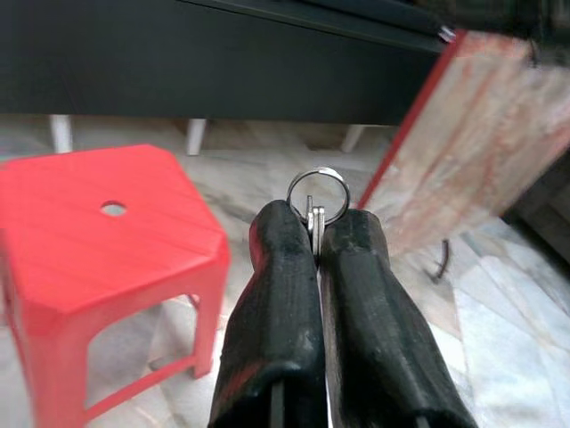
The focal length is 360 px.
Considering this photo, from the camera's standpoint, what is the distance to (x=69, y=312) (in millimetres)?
408

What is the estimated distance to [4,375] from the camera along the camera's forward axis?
2.323 ft

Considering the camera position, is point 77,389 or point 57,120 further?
point 57,120

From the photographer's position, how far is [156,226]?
1.732 feet

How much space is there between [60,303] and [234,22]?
803 millimetres

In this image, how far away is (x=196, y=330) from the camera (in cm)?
64.8

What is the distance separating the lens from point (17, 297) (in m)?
0.411

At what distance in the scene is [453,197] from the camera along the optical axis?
0.941m

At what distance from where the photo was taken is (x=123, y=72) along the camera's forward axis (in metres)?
0.903

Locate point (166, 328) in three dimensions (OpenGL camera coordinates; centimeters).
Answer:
(-29.5, -28.2, -87.0)

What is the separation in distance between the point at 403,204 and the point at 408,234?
7.56 inches

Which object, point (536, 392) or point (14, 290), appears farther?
point (536, 392)

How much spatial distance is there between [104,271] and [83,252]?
40 millimetres

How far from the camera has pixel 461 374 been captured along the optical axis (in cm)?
105.9

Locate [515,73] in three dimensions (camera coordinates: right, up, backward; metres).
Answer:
(0.404, 0.246, -0.628)

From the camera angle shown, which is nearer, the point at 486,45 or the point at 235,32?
the point at 486,45

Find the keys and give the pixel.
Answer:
(318, 208)

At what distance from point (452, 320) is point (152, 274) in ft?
3.526
